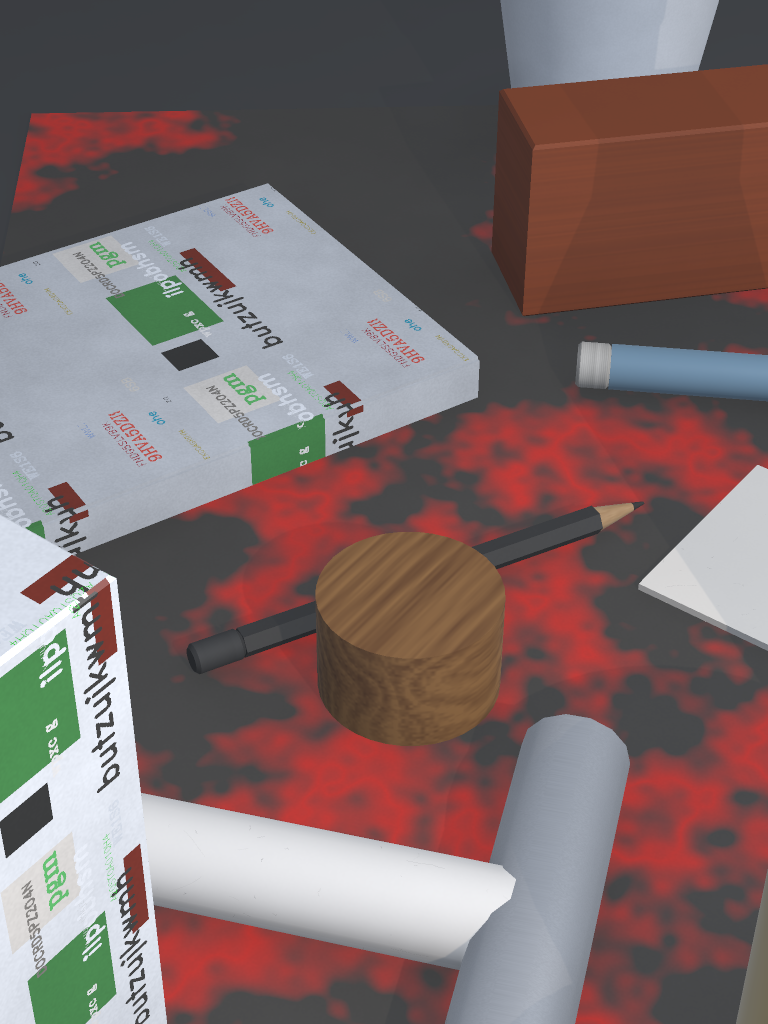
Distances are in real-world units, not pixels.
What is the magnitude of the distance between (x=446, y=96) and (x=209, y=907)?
432 millimetres

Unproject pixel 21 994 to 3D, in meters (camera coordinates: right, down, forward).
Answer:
(-0.061, 0.081, 0.316)

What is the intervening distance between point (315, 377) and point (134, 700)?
5.28 inches

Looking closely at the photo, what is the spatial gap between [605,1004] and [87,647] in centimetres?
18.4

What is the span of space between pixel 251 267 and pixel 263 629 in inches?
6.74

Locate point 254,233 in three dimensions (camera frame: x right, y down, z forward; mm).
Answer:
(-45, -96, 648)

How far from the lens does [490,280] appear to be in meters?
0.65

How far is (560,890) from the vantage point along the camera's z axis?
413 mm

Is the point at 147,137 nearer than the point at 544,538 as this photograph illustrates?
No

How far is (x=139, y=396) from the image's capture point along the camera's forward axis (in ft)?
1.88

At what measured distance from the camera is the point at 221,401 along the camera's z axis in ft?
1.88

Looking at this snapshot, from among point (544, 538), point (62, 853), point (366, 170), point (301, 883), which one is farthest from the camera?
point (366, 170)

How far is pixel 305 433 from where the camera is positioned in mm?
565

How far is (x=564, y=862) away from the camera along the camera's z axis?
1.375 ft

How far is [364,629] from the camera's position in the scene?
18.50 inches

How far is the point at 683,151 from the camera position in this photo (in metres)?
0.61

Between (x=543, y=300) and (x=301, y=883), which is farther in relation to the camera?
(x=543, y=300)
